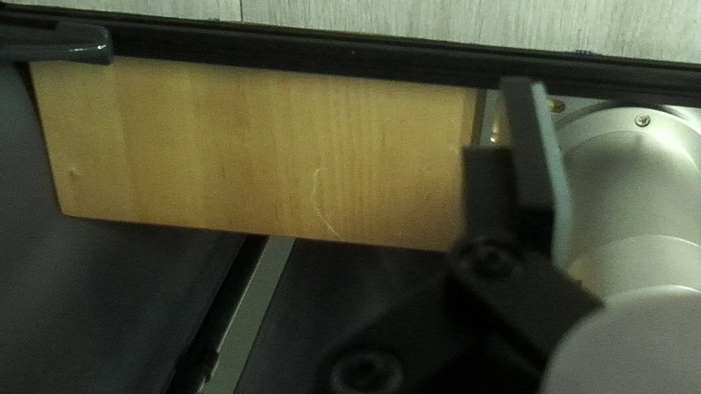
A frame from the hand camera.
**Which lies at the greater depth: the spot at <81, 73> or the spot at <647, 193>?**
the spot at <81, 73>

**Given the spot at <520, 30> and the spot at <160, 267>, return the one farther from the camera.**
the spot at <160, 267>

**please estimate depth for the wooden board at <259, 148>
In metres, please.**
about 0.533 metres

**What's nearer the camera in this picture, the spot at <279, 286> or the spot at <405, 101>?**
the spot at <405, 101>

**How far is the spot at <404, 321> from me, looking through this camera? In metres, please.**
about 0.106 metres

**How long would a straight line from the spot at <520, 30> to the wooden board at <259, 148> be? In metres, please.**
about 0.190 metres

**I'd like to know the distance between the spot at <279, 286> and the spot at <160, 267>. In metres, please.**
about 0.152 metres

